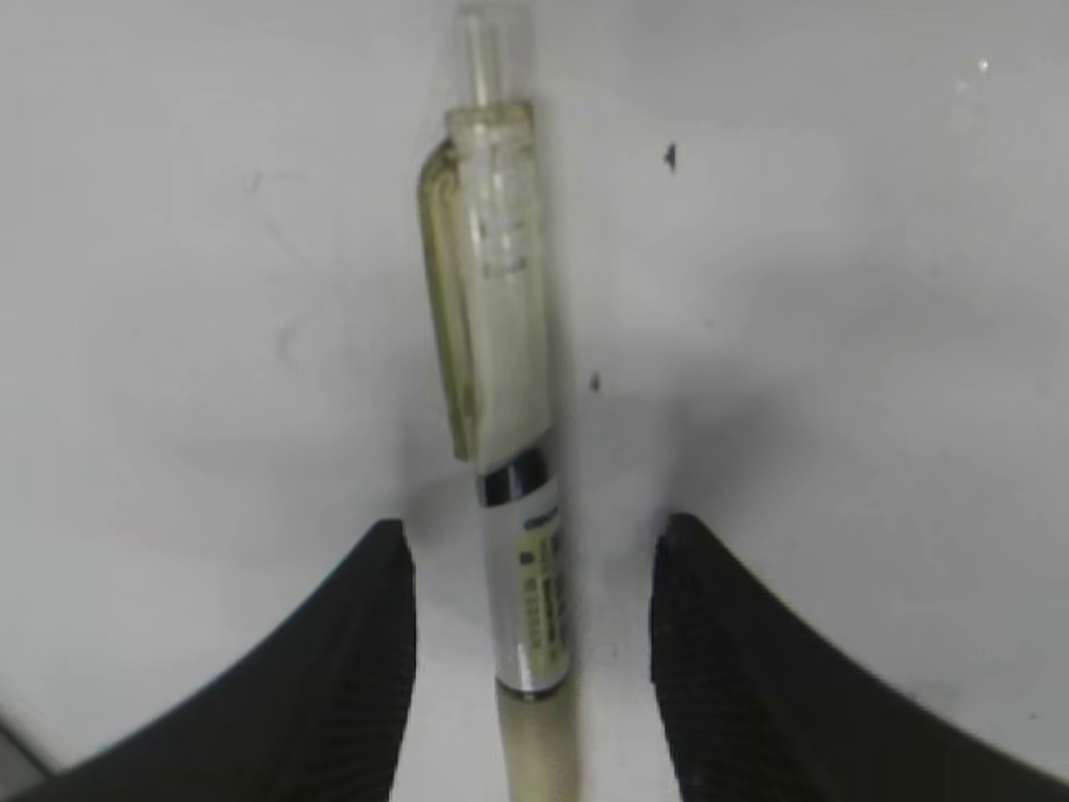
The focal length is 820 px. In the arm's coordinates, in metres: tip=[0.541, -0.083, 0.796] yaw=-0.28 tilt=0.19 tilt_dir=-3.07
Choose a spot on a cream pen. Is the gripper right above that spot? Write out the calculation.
Cream pen: pixel (501, 335)
Spot straight below the gripper: (529, 541)
Offset right in the image: about -0.004 m
Offset up in the image: about 0.033 m
Image right, in the arm's axes = (cos(yaw), sin(yaw)) = (cos(-0.28), sin(-0.28)) = (0.961, -0.276)
Image up, in the arm's axes = (-sin(yaw), cos(yaw)) = (0.276, 0.961)
Move = offset right * image right + offset up * image up = -0.004 * (0.961, -0.276) + 0.033 * (0.276, 0.961) = (0.005, 0.033) m
Target = tip + move = (0.541, -0.083) + (0.005, 0.033) = (0.546, -0.050) m
Distance to move = sqrt(0.005^2 + 0.033^2) = 0.033 m
Lined up (within 0.02 m)? 0.033 >= 0.02, so no
